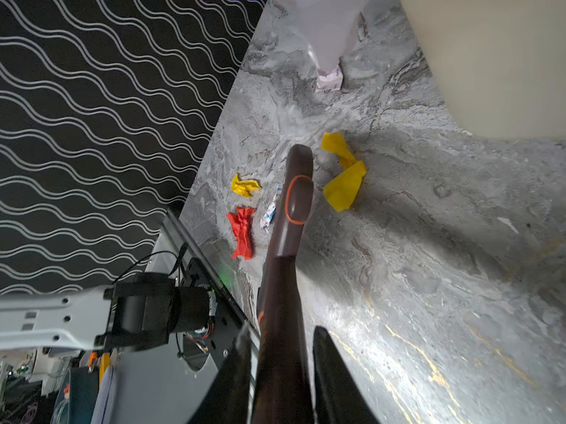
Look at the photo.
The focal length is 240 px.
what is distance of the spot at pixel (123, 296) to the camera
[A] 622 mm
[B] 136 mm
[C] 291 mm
[C]
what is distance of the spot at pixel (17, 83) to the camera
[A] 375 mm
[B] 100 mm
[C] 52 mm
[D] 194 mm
[A]
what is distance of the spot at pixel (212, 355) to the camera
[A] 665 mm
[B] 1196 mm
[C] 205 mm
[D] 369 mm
[D]
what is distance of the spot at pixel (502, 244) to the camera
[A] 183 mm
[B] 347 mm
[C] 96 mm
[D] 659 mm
[A]
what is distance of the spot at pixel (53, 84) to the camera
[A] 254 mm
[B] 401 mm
[B]
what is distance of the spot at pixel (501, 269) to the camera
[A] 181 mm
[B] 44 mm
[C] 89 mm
[A]
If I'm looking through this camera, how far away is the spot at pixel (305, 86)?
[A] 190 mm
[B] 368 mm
[B]
